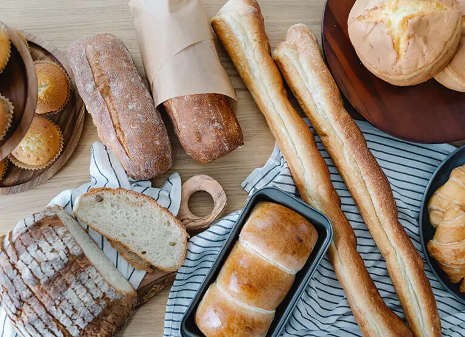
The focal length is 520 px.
**Question:** how big is the bread slice near 135,227 lengthwise
(in mm)
**Answer:** around 153 millimeters

**Question:** How wide do my fingers need to spread to hold the bread slice near 135,227? (in mm)
**Answer:** around 79 millimeters

**Question:** Jaw opening for the scored bread loaf near 120,105? (in mm)
**Answer:** around 77 millimeters

